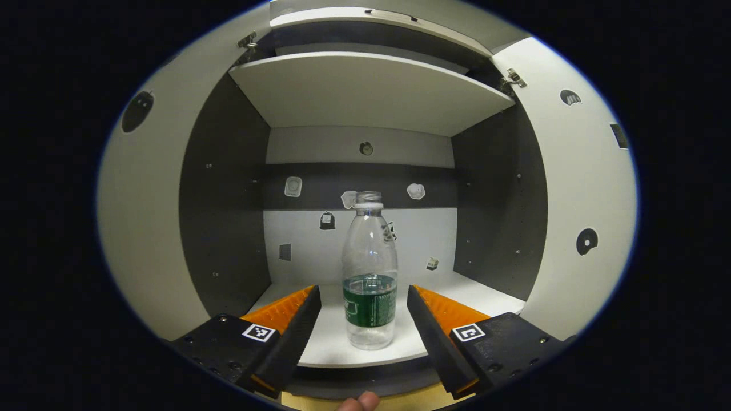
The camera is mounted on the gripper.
Find the distance between the bottle at (370, 274) and the spot at pixel (310, 132). In metres, please. Round it. Answer: 0.39
Is the back wall at (412, 240) nearer the camera than the bottle at (370, 274), or is it the reverse? Answer: bottle
Compare the depth of the spot at pixel (292, 115) and the spot at pixel (409, 194); which is closer to the camera? Answer: spot at pixel (292, 115)
For this image, determine the depth of the spot at pixel (320, 128). In metres, please. Round it. Answer: 0.40
I want the one farther from the camera, the spot at pixel (511, 233) or the spot at pixel (285, 332). Answer: spot at pixel (511, 233)
Tell me the distance between the camera and the spot at pixel (310, 132). In metres, please. Round it. Answer: 0.39
